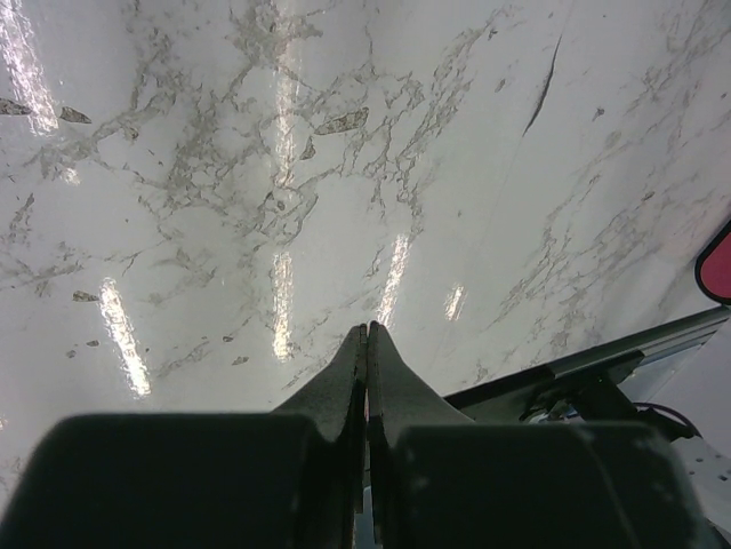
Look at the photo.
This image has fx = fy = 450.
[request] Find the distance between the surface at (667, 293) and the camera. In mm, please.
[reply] 528 mm
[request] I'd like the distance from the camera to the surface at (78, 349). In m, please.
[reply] 0.231 m
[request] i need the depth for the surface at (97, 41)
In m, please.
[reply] 0.149 m
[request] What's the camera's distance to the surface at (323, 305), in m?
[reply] 0.288 m
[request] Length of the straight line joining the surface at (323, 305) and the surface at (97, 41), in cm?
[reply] 18.1 cm
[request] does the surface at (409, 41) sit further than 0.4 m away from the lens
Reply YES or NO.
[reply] NO
